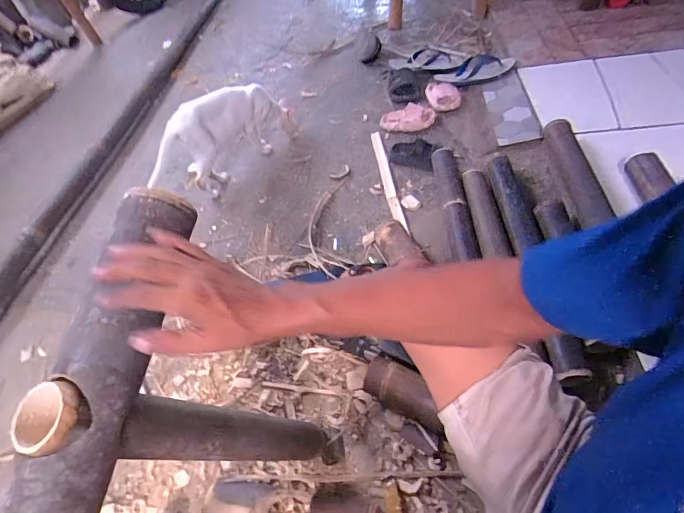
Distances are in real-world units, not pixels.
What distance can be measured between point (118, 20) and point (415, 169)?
200.0 centimetres

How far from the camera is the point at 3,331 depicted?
1031mm

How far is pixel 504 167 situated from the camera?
1.021 m

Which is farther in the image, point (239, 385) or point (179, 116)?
point (179, 116)

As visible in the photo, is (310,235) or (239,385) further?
(310,235)

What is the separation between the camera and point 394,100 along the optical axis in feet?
4.568

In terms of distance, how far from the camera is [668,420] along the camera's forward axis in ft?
1.110

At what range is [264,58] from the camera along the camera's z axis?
5.860ft

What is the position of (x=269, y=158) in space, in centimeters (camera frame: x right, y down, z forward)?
(-23.7, -32.2, 131.7)

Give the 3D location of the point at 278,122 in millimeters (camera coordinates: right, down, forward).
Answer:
(-203, -428, 1285)

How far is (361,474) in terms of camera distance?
693mm

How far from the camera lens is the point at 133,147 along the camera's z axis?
4.822 feet

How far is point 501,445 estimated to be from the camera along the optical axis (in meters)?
0.489

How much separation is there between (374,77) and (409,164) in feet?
1.740

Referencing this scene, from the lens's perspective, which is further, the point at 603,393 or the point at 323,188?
the point at 323,188

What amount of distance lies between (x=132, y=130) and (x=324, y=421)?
1310mm

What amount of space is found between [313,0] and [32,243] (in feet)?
6.042

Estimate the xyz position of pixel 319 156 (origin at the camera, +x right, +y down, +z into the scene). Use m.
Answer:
(-0.074, -0.321, 1.294)

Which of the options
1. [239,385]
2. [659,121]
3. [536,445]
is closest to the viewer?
[536,445]

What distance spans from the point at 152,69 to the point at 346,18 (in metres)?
0.909

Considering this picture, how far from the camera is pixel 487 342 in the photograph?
1.297 feet

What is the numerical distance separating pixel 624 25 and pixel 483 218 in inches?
41.05

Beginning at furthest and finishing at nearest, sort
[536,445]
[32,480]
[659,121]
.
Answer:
[659,121] > [536,445] > [32,480]
